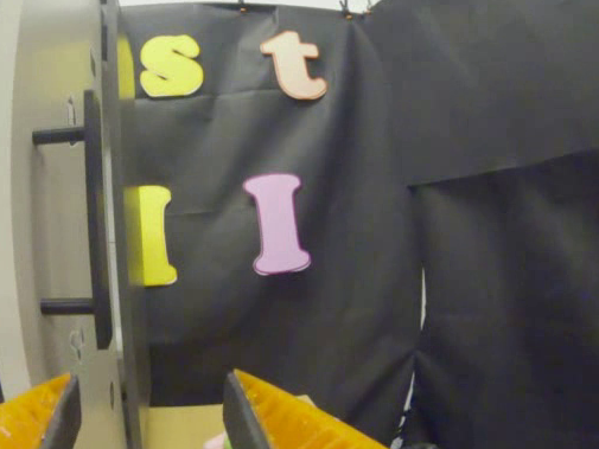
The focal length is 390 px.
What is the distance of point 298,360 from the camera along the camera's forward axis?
995 millimetres

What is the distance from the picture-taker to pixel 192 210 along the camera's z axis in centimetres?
94.8

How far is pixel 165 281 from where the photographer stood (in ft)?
3.02

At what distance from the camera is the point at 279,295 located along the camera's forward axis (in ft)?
3.23

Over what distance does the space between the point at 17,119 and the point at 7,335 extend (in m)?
0.10

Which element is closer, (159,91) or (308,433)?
(308,433)

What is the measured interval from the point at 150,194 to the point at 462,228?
0.82m

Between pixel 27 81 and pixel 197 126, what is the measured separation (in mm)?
877

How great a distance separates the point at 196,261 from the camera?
0.94 metres

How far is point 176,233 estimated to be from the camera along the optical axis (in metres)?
0.94

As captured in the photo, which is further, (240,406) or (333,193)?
(333,193)

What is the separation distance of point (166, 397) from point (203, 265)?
43.4cm

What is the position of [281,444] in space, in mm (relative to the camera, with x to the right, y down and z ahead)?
(1, 72, 95)

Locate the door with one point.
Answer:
(45, 247)

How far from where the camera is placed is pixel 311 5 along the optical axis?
3.548 feet

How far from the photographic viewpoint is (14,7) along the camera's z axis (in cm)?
10.9

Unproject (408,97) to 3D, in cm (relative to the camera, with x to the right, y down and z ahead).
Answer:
(33.3, -38.4, 99.4)
